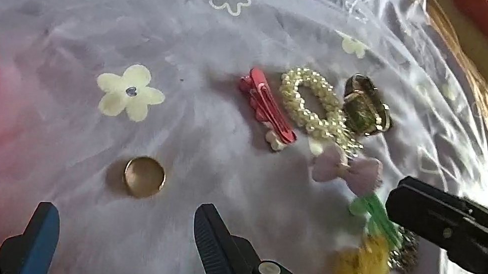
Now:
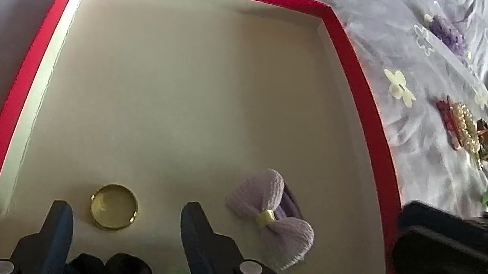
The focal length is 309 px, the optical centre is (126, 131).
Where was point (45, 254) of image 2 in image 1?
on the gripper
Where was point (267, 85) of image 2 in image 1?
out of view
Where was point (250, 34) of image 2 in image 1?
out of view
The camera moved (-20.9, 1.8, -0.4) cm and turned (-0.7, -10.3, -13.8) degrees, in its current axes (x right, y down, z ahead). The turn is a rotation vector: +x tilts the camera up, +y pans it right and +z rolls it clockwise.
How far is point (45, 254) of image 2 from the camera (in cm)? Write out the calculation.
In image 1: it moves with the camera, so can't triangulate
Depth by eye: about 8.5 cm
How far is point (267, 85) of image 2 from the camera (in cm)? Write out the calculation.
In image 1: out of view, so can't triangulate
Depth by eye: about 18.5 cm
